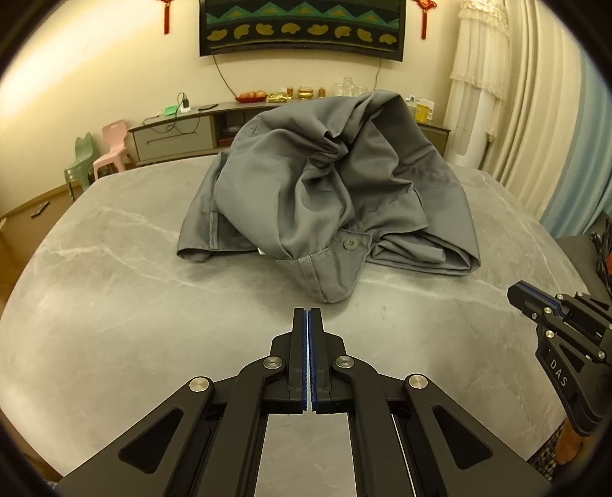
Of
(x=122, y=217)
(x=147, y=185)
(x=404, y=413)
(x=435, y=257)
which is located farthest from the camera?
(x=147, y=185)

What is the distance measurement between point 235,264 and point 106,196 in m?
0.44

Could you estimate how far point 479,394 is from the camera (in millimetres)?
161

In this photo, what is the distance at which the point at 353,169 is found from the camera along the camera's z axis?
26.0 cm

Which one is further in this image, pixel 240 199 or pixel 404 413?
pixel 240 199

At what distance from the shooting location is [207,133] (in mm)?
1307

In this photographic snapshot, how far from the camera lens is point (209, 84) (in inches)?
51.40

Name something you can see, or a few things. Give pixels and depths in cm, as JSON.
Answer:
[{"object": "grey marble table", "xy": [114, 306], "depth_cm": 21.7}, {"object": "low cabinet", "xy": [176, 137], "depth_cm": 128.5}, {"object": "crumpled grey shirt", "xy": [329, 190], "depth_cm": 26.3}]

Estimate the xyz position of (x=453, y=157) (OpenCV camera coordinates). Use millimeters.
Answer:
(1124, -726, 1438)

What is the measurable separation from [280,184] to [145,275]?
0.678 feet

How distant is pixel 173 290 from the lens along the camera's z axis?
0.24 m

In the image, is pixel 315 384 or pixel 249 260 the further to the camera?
pixel 249 260

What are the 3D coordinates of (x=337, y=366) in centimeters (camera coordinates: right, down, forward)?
(1.2, 4.1, 8.0)

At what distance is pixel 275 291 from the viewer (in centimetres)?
25.6

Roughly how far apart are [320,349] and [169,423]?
65 mm

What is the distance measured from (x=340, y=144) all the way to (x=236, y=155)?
0.11 metres

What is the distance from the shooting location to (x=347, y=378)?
0.08 m

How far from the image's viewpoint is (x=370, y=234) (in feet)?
0.92
